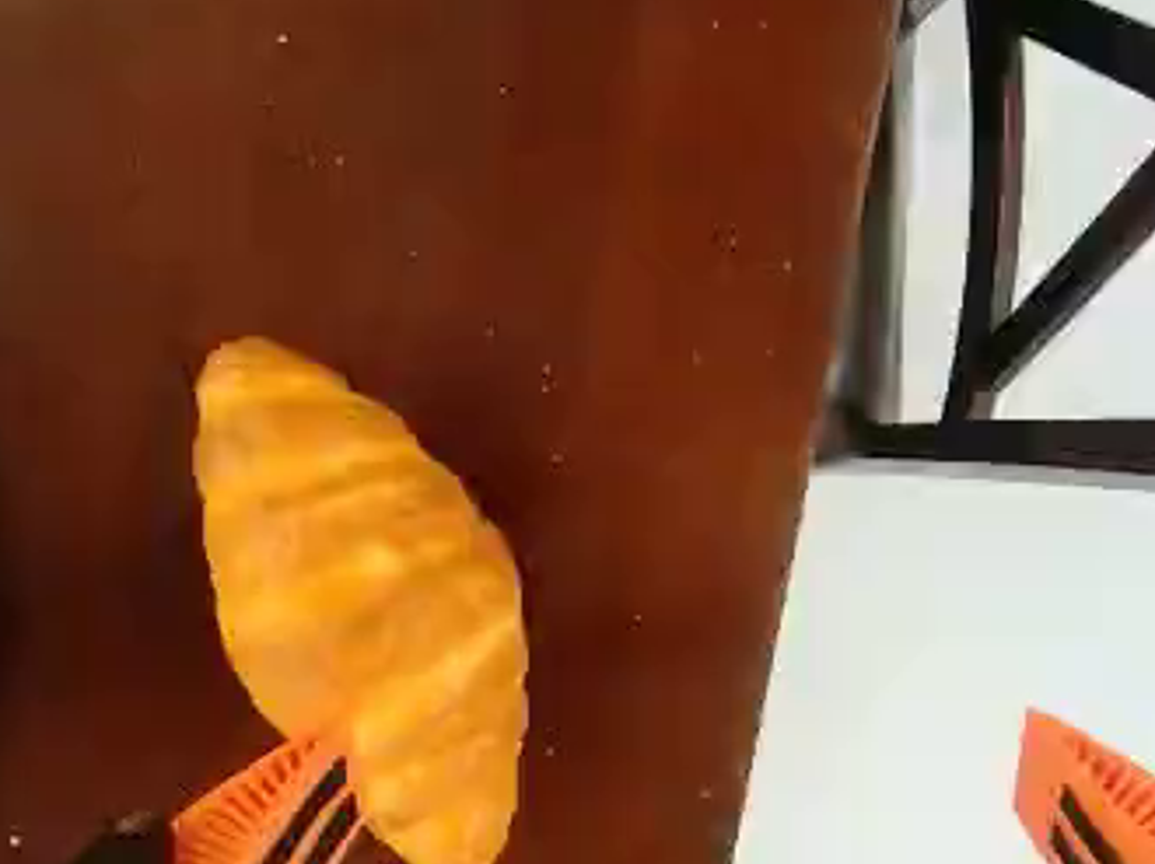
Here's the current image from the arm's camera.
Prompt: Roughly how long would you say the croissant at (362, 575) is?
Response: around 11.1 centimetres

